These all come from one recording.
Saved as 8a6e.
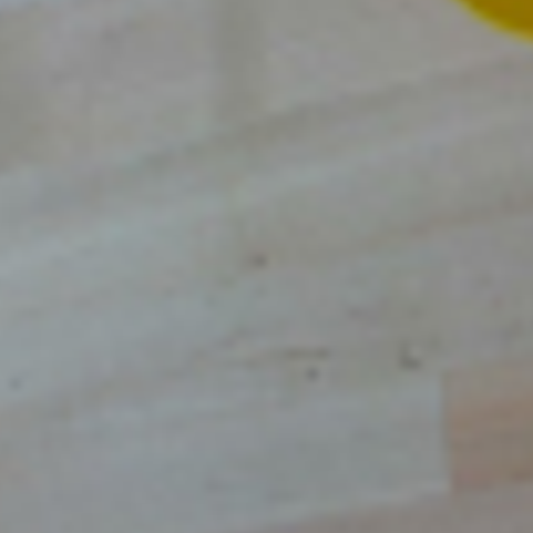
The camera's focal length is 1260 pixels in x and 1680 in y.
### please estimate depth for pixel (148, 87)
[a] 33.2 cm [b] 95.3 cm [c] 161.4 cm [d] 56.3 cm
[a]

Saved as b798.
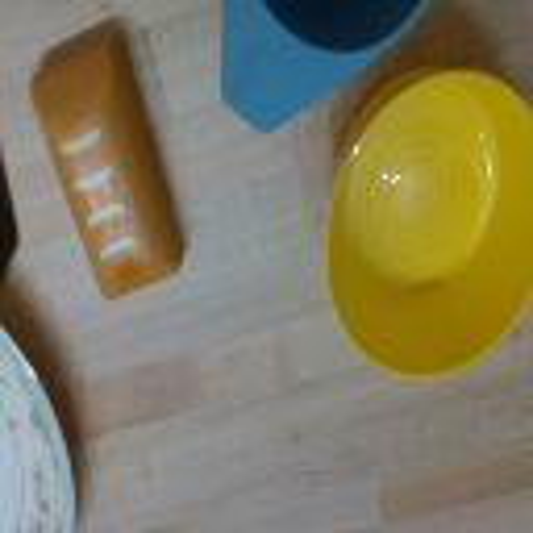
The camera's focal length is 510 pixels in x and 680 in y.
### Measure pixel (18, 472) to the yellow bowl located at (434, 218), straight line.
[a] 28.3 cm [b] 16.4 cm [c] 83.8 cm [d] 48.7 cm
[a]

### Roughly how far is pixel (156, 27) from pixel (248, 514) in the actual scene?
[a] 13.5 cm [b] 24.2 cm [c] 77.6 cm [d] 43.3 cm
[b]

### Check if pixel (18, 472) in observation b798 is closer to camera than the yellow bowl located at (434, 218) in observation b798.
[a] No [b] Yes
[a]

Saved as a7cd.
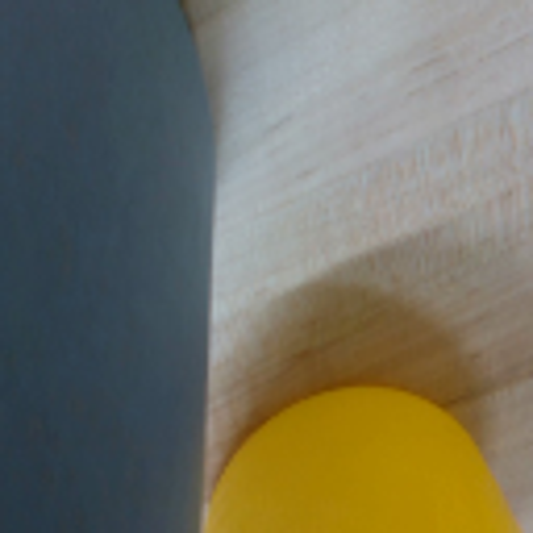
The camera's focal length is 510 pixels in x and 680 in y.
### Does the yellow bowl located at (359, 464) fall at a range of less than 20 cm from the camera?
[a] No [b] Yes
[b]

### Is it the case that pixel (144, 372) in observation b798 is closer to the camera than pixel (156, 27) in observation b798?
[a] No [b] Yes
[a]

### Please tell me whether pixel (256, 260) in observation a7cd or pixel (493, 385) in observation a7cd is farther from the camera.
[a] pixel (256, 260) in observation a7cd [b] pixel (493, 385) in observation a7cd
[b]

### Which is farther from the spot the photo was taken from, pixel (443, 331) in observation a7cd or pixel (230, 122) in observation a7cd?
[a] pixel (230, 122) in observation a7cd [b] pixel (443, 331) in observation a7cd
[b]

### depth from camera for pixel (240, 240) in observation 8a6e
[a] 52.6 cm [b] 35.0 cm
[b]

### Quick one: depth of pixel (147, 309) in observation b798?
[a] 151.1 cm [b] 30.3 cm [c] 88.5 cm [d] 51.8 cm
[b]

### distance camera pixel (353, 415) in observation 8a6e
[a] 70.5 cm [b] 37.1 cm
[b]

